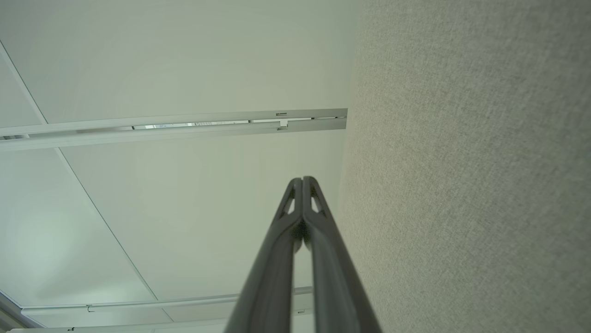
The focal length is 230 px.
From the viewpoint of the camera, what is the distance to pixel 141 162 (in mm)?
738

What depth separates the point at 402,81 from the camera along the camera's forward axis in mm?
230

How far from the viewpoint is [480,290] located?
5.92 inches

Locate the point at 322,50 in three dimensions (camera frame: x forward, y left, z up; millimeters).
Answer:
(652, -81, 327)

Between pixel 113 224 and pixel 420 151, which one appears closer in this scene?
pixel 420 151

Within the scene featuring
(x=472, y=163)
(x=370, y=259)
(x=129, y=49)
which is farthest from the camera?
(x=129, y=49)

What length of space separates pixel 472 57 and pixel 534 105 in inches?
2.12

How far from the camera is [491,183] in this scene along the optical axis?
13.8cm

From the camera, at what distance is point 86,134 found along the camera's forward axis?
667 mm

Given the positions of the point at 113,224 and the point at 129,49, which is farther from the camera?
the point at 113,224

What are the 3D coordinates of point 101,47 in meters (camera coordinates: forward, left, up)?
(0.575, 0.505, 0.307)

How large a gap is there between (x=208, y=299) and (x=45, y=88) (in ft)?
3.535

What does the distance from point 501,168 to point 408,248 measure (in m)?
0.127

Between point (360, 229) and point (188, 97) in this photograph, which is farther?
point (188, 97)

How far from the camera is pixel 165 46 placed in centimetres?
59.5

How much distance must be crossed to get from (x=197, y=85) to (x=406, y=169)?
623mm

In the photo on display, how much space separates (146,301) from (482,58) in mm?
1468

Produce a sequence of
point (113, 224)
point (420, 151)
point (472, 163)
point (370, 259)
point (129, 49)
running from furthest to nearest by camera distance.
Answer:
1. point (113, 224)
2. point (129, 49)
3. point (370, 259)
4. point (420, 151)
5. point (472, 163)

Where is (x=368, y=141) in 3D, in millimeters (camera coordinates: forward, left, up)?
(322, -105, 33)

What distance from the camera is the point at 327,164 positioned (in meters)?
0.846

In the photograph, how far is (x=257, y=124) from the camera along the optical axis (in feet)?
2.385

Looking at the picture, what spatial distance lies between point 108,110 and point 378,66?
751mm

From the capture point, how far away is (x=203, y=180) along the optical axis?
799mm
